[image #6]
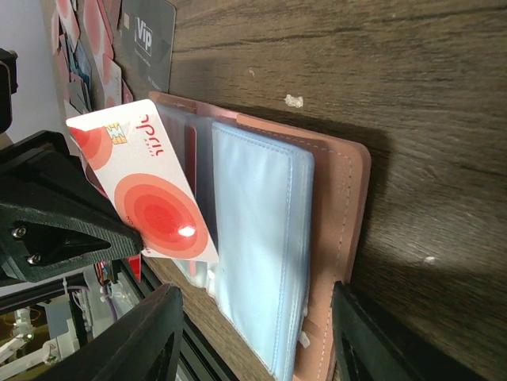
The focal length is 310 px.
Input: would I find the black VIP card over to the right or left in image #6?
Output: left
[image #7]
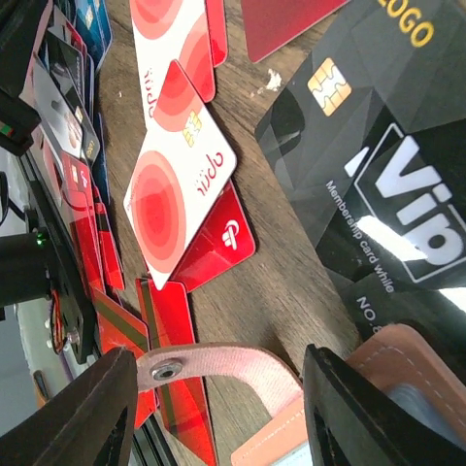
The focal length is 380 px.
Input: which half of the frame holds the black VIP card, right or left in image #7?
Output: right
